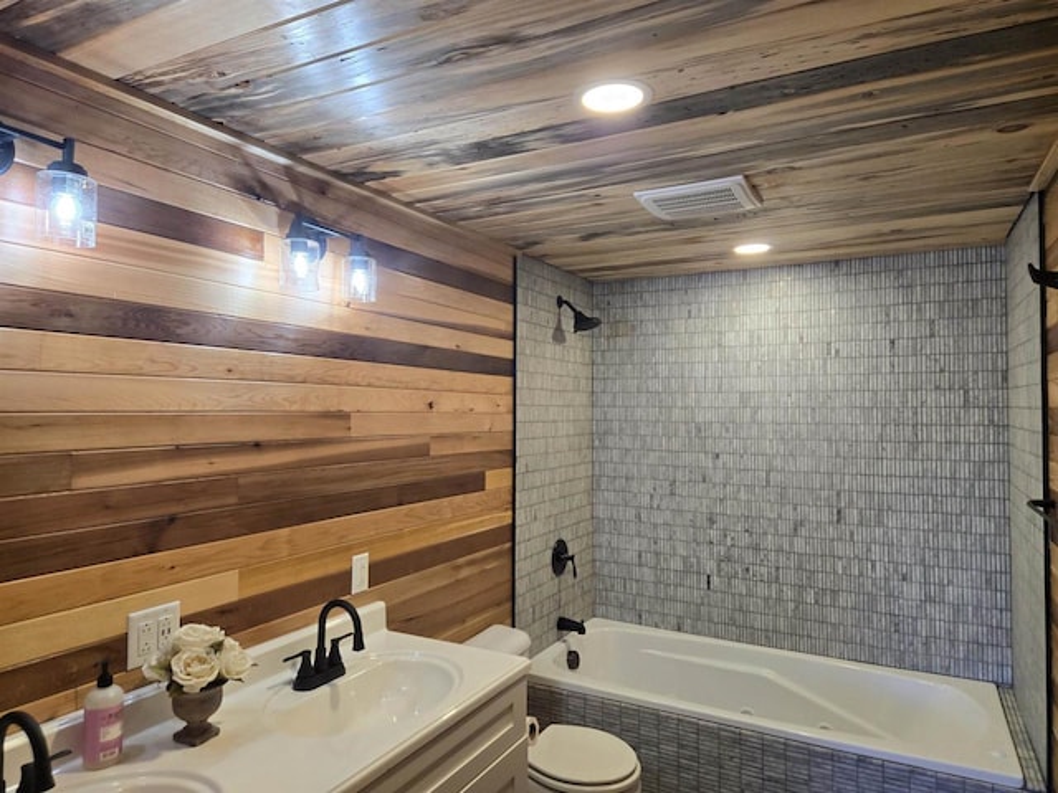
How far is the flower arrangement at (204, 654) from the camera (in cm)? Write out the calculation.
Opposite edges: (144, 664), (254, 664)
True size ≈ 23.6 cm
Size in pixels = 254 - 144 = 110 px
Focal length ≈ 670 px
Depth = focal length · true size / size in pixels = 670 · 23.6 / 110 = 143.7 cm
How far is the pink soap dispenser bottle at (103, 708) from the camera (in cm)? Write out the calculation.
Opposite edges: (105, 659), (101, 769)
True size ≈ 22.2 cm
Size in pixels = √((105 - 101)² + (769 - 659)²) = 110 px
Depth = focal length · true size / size in pixels = 670 · 22.2 / 110 = 135.2 cm
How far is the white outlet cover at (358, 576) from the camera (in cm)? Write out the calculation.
Opposite edges: (360, 553), (359, 593)
True size ≈ 12.7 cm
Size in pixels = √((360 - 359)² + (593 - 553)²) = 40 px
Depth = focal length · true size / size in pixels = 670 · 12.7 / 40 = 212.7 cm
